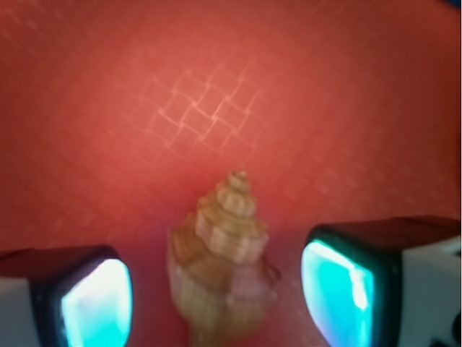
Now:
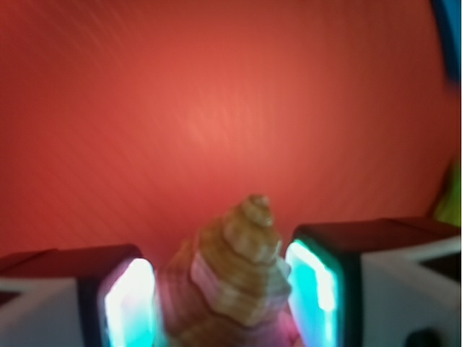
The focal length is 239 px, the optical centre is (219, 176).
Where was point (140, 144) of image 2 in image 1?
[83, 90]
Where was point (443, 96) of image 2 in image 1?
out of view
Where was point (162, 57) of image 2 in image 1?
out of view
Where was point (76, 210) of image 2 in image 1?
[11, 193]
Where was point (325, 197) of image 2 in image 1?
[338, 127]
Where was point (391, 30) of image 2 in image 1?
out of view
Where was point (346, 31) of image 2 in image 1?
out of view
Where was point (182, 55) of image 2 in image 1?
out of view
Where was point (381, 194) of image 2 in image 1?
[404, 115]
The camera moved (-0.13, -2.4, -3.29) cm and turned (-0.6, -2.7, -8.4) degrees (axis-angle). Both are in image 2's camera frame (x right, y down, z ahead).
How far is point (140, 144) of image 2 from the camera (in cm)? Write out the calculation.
In image 1: (83, 90)
Lens distortion: too large to triangulate
Depth ~ 12.2 cm
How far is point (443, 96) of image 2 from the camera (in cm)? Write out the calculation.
In image 1: out of view, so can't triangulate
Depth ~ 12.0 cm
